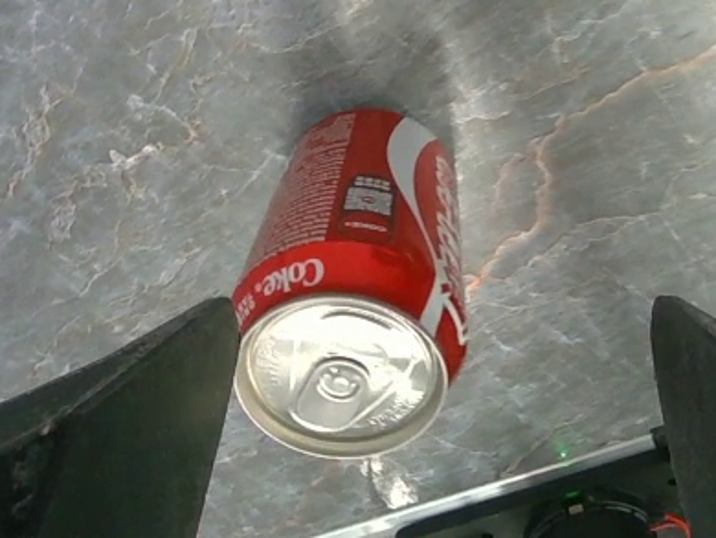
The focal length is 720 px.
A grasp on the can requires a jaw opening of about 56 mm.
The distance from the camera to the can is 166 mm.
